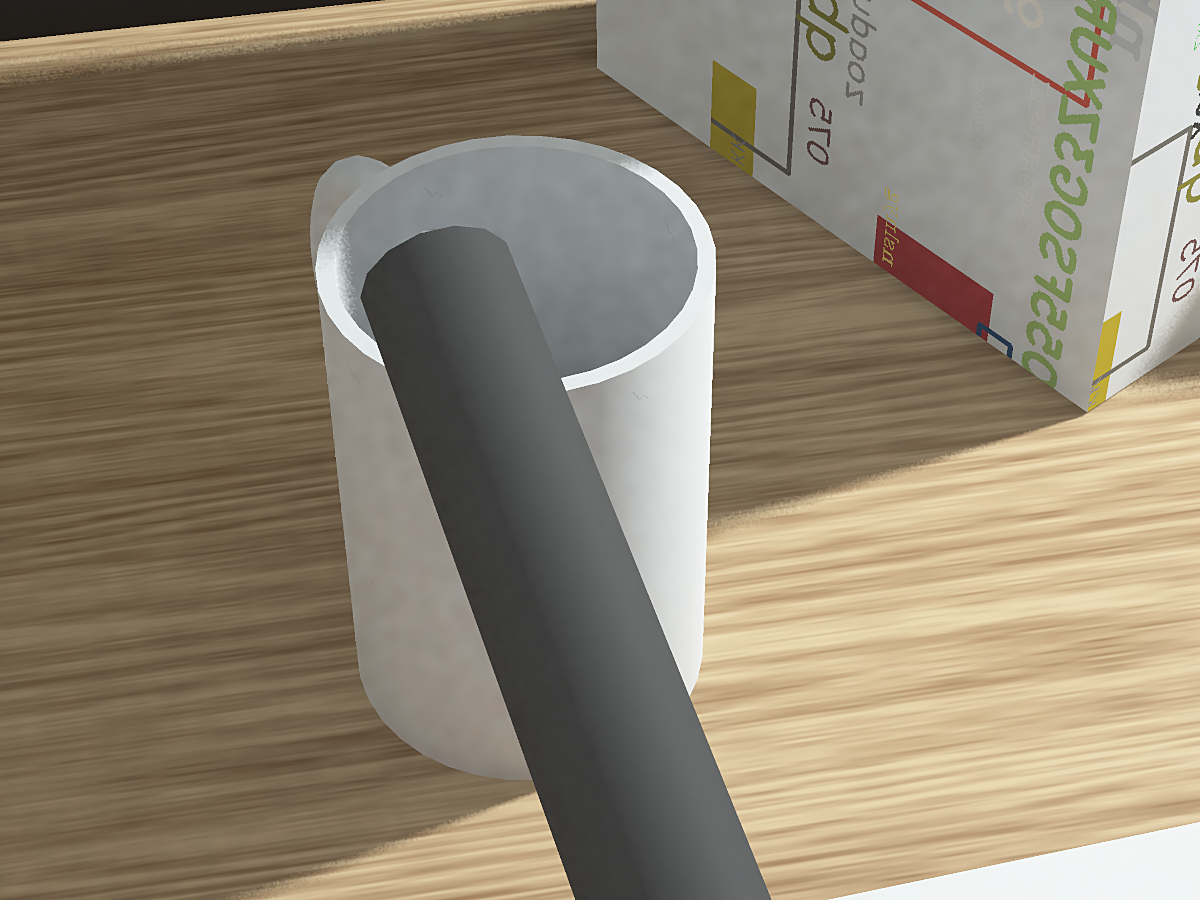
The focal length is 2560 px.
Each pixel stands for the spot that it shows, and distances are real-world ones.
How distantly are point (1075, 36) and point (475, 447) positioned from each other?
0.667 feet

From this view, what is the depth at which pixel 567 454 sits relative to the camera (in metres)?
0.327

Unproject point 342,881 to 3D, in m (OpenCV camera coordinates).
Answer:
(-0.045, 0.076, 0.449)

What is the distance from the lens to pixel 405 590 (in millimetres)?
439

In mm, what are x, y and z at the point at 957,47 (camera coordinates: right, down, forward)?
(71, -80, 510)

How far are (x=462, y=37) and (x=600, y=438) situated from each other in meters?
0.245

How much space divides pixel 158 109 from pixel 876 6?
0.183m

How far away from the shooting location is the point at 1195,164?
1.652ft

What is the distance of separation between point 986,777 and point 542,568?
0.175 m

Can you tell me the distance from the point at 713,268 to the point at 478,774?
0.355 ft

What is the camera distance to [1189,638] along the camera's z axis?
48.9 cm

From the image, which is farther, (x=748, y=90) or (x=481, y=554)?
(x=748, y=90)

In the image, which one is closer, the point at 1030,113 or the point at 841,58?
the point at 1030,113

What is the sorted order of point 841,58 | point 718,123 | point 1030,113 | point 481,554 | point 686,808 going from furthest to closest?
point 718,123 → point 841,58 → point 1030,113 → point 481,554 → point 686,808

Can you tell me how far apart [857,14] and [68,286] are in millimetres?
182

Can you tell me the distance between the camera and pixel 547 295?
0.466m

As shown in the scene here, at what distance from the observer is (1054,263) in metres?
0.518

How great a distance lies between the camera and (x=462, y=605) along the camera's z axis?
1.423 feet

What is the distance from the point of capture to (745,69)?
0.570 m

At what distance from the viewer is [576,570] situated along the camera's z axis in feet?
1.032

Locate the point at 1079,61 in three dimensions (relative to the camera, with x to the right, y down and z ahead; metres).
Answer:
(0.091, -0.074, 0.484)

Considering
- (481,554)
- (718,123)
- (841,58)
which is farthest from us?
(718,123)
